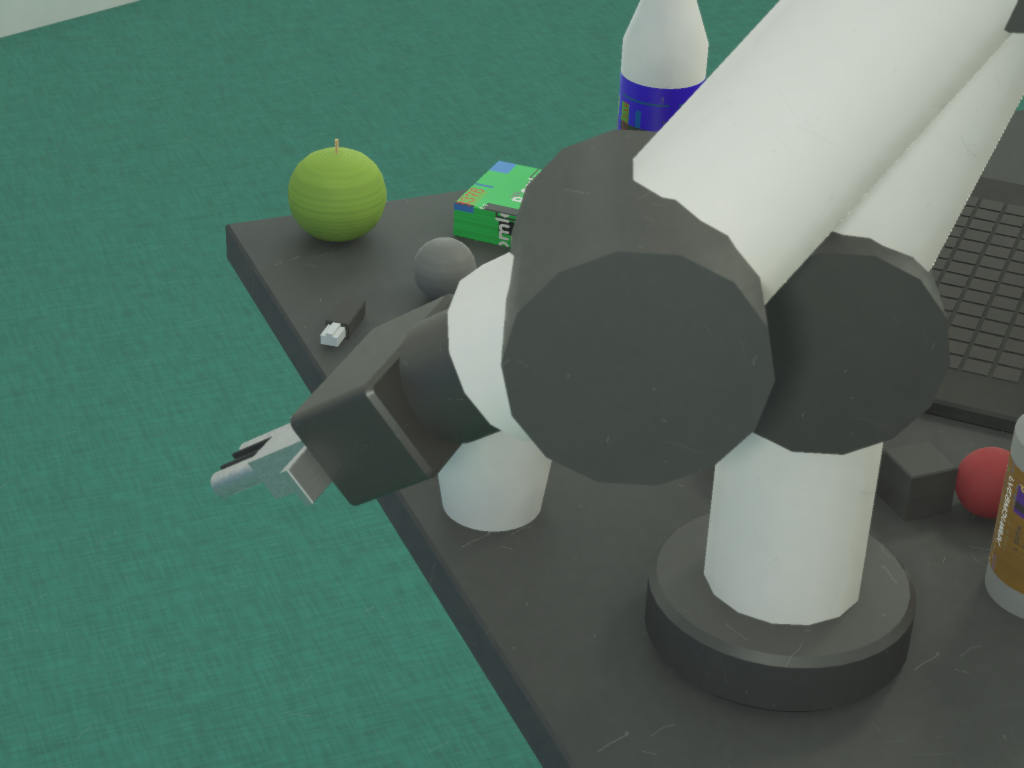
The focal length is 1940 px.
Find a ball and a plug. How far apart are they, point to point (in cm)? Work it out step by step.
Ball: pixel (442, 266), depth ≈ 128.4 cm
Plug: pixel (343, 321), depth ≈ 125.8 cm
Difference across the image ≈ 7.3 cm
Depth difference = 128.4 - 125.8 = 2.6 cm
Distance = sqrt(difference across the image^2 + depth difference^2) = sqrt(7.3^2 + 2.6^2) = 7.7 cm
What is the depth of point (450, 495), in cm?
108.0
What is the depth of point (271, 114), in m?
3.80
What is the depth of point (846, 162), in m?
0.77
